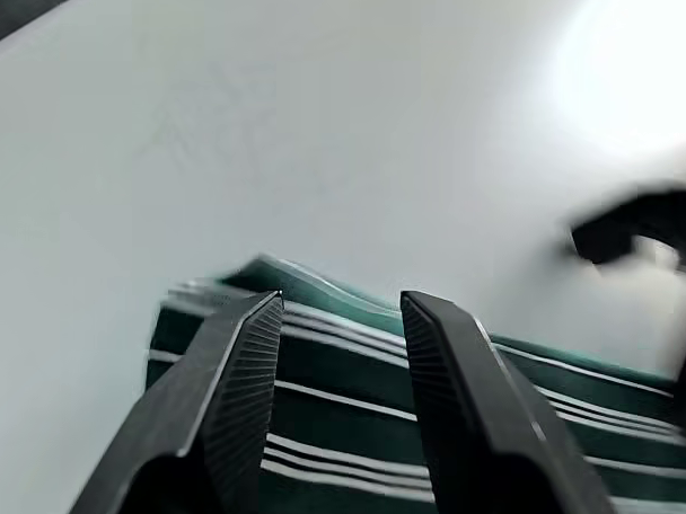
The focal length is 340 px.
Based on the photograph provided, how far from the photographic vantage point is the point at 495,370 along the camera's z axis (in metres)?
0.061

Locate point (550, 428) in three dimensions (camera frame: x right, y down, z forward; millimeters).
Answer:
(34, 28, 54)

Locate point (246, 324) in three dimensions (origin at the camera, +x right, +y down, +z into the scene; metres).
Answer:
(-0.021, 0.014, 0.073)

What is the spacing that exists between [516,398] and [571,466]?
0.038 feet

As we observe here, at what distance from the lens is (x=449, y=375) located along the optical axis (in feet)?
0.202

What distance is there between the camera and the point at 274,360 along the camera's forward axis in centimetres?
8.8

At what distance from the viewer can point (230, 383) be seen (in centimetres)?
6.1

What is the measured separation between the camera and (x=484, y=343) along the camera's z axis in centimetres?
6.6

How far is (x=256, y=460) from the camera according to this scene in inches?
2.75

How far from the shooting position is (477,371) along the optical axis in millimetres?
60

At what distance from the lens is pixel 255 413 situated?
0.070 m

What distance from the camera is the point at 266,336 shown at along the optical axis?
83 mm

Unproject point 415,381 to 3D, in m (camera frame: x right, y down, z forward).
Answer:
(0.018, 0.031, 0.082)
